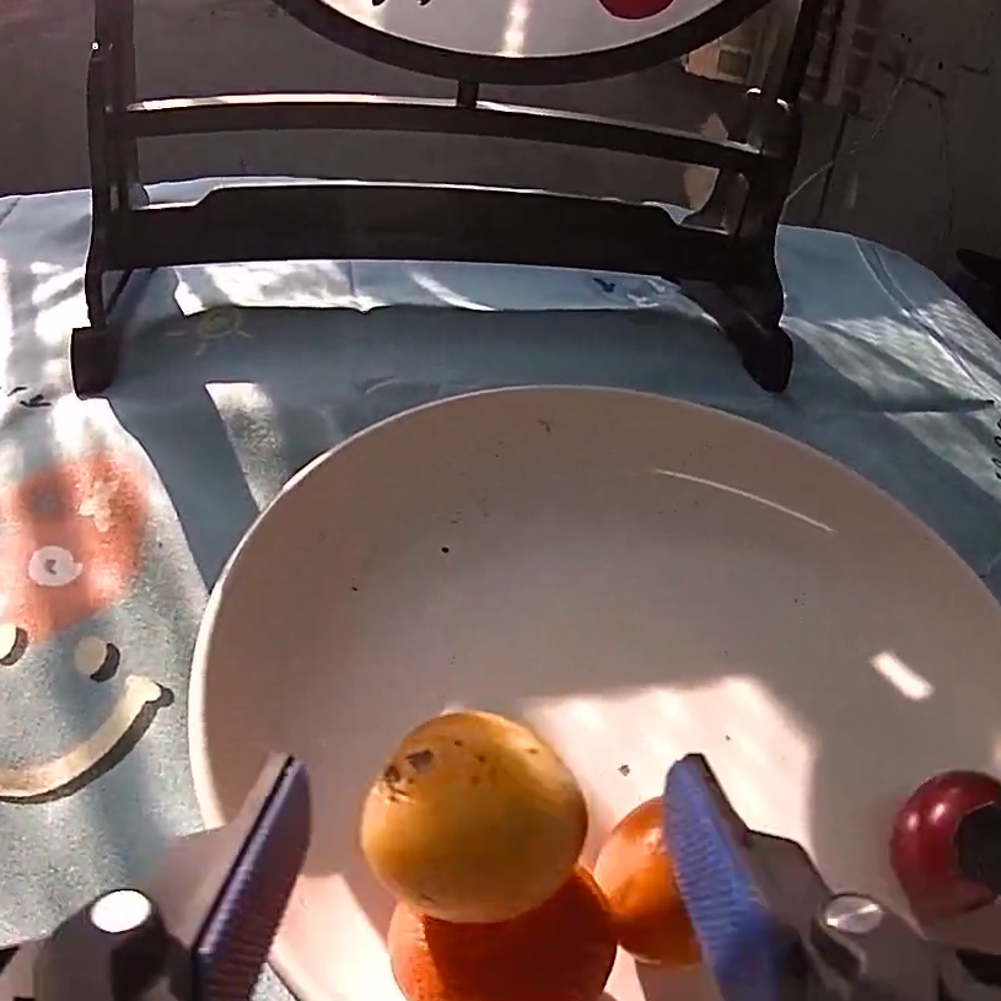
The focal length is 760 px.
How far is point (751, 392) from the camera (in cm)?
37.1
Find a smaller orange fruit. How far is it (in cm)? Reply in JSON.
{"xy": [515, 983], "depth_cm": 12.2}
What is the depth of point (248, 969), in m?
0.075
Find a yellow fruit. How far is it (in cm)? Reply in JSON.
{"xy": [473, 822], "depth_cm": 10.4}
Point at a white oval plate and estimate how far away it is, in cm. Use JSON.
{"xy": [644, 577], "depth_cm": 24.9}
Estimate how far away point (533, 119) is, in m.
0.322
